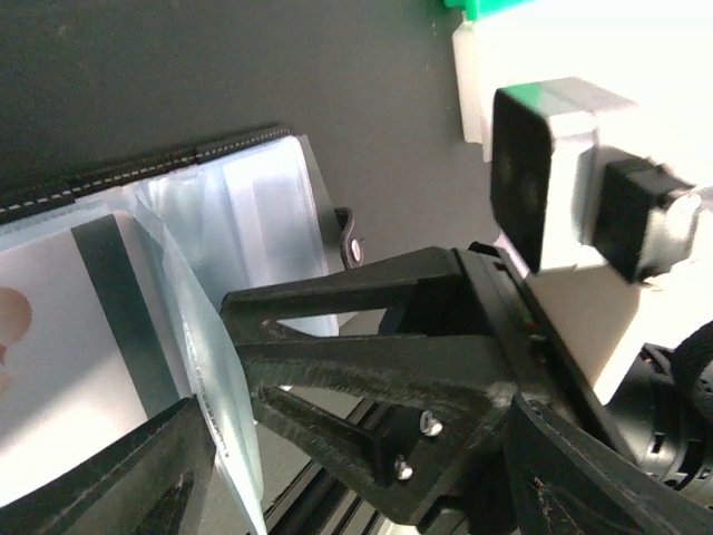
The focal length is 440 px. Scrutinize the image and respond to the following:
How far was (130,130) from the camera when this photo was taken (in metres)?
0.123

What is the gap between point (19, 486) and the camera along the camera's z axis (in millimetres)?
99

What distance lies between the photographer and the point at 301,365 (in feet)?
0.377

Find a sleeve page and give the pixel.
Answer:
(216, 414)

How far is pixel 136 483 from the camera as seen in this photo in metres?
0.064

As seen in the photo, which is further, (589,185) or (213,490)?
(213,490)

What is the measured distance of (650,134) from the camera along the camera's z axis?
0.293 feet

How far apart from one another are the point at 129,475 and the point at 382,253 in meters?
0.222

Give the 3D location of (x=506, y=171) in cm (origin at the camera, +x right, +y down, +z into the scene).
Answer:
(4.1, -2.8, 12.1)

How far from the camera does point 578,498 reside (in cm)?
6.5

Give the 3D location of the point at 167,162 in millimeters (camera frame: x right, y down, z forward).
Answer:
(-59, -34, 135)

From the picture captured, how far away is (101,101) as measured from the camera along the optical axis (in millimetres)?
116

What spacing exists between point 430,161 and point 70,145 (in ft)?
0.898

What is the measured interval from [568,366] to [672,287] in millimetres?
32

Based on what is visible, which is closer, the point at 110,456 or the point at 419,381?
the point at 110,456

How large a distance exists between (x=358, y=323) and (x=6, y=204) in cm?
17.4

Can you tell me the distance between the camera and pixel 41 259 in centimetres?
10.2

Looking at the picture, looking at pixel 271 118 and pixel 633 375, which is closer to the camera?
pixel 633 375
